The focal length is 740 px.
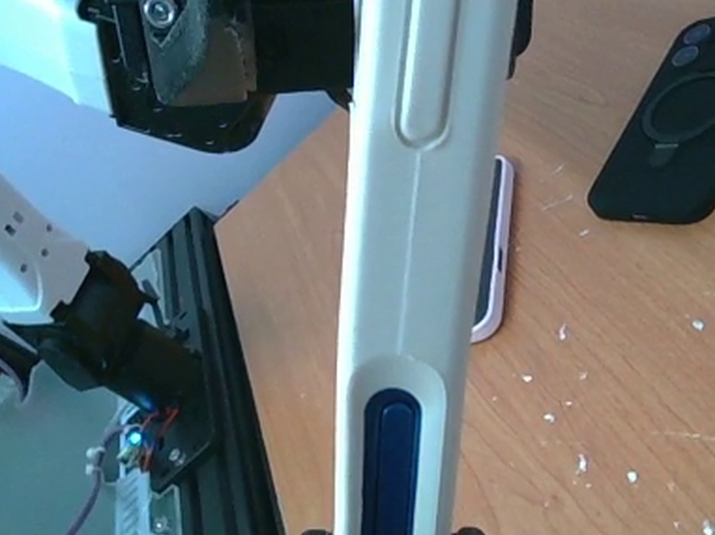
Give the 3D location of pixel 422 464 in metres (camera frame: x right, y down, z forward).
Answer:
(0.006, 0.020, 0.072)

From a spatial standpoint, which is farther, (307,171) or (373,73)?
(307,171)

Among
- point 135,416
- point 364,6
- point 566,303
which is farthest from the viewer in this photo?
point 135,416

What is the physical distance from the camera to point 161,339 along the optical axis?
0.591 m

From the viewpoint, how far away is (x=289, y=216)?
699 millimetres

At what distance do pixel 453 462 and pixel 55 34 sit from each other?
27.4 cm

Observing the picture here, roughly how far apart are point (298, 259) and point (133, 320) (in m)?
0.147

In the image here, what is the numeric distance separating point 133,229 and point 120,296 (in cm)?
34.8

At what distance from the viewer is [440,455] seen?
0.234 ft

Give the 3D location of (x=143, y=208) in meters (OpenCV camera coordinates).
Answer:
(-0.250, -0.068, 0.871)

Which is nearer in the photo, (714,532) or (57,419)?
(714,532)

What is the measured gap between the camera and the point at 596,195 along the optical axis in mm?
426

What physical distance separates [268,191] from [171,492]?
0.334 meters

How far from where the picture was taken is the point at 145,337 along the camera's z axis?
0.578 m

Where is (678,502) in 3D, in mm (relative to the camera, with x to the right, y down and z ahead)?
(133, 98, 294)

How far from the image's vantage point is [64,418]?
76.0cm

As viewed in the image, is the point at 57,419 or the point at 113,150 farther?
the point at 113,150

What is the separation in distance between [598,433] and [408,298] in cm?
30.2

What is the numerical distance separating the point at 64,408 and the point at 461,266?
2.589ft

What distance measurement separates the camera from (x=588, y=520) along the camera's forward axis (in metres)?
0.315

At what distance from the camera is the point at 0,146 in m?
0.796

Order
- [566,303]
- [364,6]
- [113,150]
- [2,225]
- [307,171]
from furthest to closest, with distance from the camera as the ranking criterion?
[113,150]
[307,171]
[2,225]
[566,303]
[364,6]

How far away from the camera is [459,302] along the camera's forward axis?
68mm
